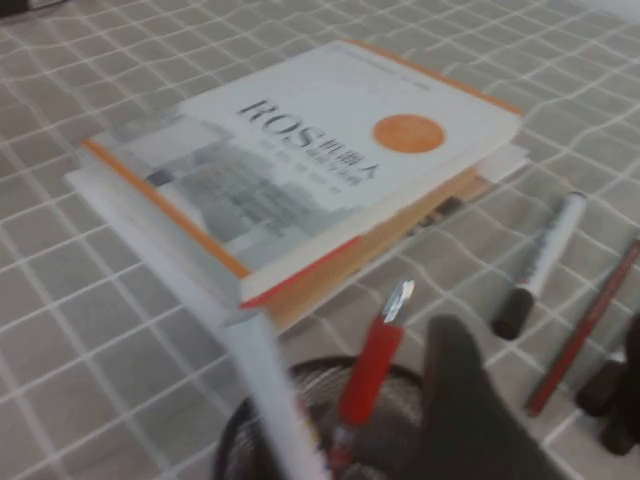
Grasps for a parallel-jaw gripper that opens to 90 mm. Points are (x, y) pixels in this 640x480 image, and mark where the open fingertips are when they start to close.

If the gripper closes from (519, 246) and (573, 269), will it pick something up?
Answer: Yes

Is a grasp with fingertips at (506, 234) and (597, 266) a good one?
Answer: Yes

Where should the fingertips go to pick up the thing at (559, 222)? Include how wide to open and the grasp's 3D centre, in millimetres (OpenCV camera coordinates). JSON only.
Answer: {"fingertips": [[516, 249], [573, 271]], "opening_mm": 37, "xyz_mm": [152, 9, 398]}

